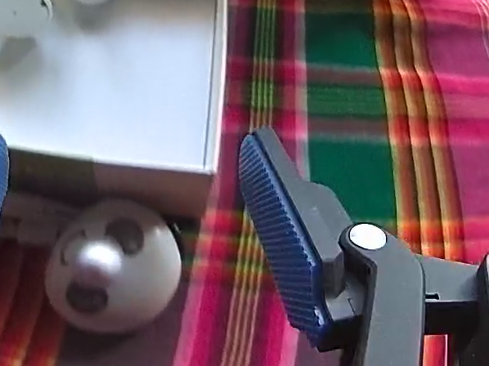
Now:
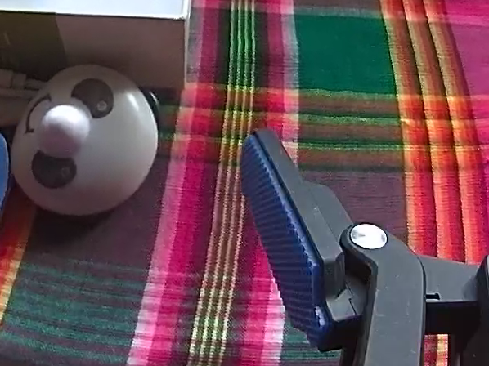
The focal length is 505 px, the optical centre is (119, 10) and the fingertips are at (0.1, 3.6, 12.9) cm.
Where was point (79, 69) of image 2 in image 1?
[112, 205]
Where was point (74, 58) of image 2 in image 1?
[106, 193]
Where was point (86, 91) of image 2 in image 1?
[119, 231]
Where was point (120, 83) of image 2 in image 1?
[150, 221]
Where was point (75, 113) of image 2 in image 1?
[109, 252]
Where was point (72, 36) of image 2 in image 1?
[106, 179]
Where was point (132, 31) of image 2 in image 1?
[164, 180]
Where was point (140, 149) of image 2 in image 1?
[166, 280]
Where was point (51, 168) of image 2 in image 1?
[84, 297]
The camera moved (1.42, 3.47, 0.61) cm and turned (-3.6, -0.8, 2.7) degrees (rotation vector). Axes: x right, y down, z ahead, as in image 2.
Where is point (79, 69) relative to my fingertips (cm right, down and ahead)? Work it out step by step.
Same point in image 1: (112, 205)
Lens distortion: too large to triangulate
Depth ≈ 14.8 cm
Right of the camera = (x − centre x) × depth ÷ focal length = (79 − 119) × 14.8 ÷ 505 = -1.2 cm
Down from the camera = (y − centre y) × depth ÷ focal length = (69 − 10) × 14.8 ÷ 505 = 1.7 cm
Offset = (right, down, depth) − fingertips = (-1.2, 1.7, 14.8) − (0.1, 3.6, 12.9) = (-1.3, -1.9, 1.9) cm
If I closed now, would that point be between the fingertips? no
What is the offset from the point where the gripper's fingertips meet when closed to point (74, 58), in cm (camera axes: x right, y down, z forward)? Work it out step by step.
Same point in image 1: (106, 193)
Lens distortion: too large to triangulate
Depth ≈ 15.3 cm
Right of the camera = (x − centre x) × depth ÷ focal length = (74 − 119) × 15.3 ÷ 505 = -1.4 cm
Down from the camera = (y − centre y) × depth ÷ focal length = (58 − 10) × 15.3 ÷ 505 = 1.5 cm
Offset = (right, down, depth) − fingertips = (-1.4, 1.5, 15.3) − (0.1, 3.6, 12.9) = (-1.5, -2.1, 2.4) cm
If I closed now, would that point be between the fingertips? no
